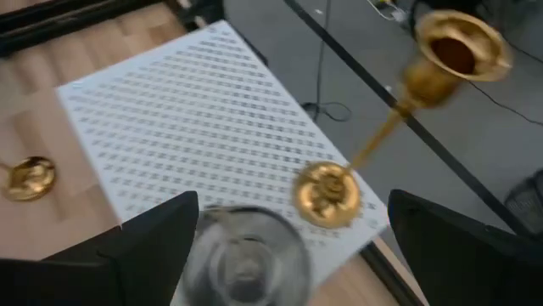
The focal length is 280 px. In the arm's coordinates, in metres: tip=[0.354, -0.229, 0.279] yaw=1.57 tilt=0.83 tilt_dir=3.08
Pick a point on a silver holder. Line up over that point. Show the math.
Silver holder: at (246, 260)
Going straight down, the gripper lands at: (269, 254)
Gap right in the picture ≈ -0.019 m
Gap up in the picture ≈ -0.006 m
Picture right, in the arm's axes = (cos(yaw), sin(yaw)) = (cos(1.57), sin(1.57)) = (0.001, 1.000)
Picture up, in the arm's axes = (-sin(yaw), cos(yaw)) = (-1.000, 0.001)
Move = gap right × picture right + gap up × picture up = -0.019 × (0.001, 1.000) + (-0.006) × (-1.000, 0.001) = (0.006, -0.019) m
Target = tip + move = (0.354, -0.229) + (0.006, -0.019) = (0.360, -0.248) m
Distance to move = √(0.006² + (-0.019)²) = 0.01992 m
Lined up before the move (within 0.02 m)? 0.01992 < 0.02, so yes
